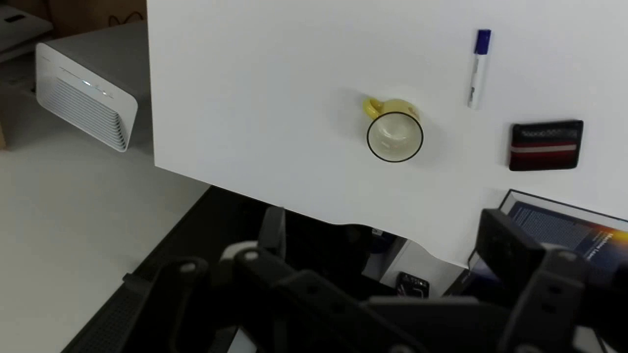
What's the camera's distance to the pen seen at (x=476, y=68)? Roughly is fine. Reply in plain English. Along the camera's viewing axis, the pen seen at (x=476, y=68) is 24 inches out.
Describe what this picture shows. Seen from above, a white table holds a yellow-handled mug, a white marker with a blue cap and a dark wallet-like item with a red and pale stripe, with a dark gripper along the bottom edge.
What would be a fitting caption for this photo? A gripper's view of a white tabletop holding a mug, a marker and a wallet-like item.
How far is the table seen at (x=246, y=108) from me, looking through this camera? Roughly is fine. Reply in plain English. The table seen at (x=246, y=108) lies at roughly 30 inches from the camera.
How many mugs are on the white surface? There is one mug on the white surface.
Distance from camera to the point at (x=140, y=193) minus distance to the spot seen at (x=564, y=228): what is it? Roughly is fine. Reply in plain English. The depth gap between the spot seen at (x=564, y=228) and the farther point at (x=140, y=193) is 19 inches.
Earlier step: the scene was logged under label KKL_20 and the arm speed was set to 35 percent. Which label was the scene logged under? KKL_20
